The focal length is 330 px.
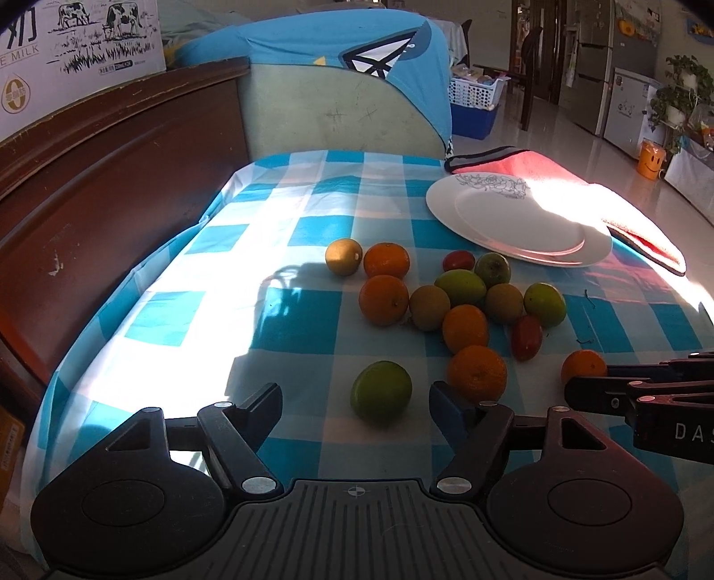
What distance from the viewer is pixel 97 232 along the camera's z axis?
0.199 meters

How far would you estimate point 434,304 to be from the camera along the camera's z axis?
20.2cm

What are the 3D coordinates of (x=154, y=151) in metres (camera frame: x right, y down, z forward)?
(-0.196, -0.150, 0.251)

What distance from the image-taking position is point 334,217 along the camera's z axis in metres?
0.326

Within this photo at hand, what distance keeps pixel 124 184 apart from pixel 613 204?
518mm

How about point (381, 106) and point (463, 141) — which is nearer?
point (381, 106)

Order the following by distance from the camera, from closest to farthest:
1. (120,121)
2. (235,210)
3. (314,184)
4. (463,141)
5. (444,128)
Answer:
1. (120,121)
2. (235,210)
3. (314,184)
4. (444,128)
5. (463,141)

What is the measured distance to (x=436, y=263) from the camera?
0.865 feet

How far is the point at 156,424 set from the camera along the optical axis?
3.03 inches

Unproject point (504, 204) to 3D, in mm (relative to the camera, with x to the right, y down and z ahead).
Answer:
(165, -117, 337)

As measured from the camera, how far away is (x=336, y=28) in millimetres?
341

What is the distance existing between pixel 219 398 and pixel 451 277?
0.165m

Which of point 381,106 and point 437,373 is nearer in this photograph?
point 437,373

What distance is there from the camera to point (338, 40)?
1.157 ft

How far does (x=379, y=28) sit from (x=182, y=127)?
0.294 meters

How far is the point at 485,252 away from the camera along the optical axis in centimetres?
27.4

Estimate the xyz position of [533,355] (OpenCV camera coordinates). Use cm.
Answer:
(10.9, 2.9, 18.6)

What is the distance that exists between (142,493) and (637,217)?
0.471 meters

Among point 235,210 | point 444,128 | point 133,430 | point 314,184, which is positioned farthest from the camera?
point 444,128

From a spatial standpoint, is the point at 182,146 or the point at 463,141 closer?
the point at 182,146

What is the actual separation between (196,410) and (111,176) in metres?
0.201

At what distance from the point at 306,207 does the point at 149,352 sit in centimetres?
22.3

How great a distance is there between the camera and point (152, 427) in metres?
0.075
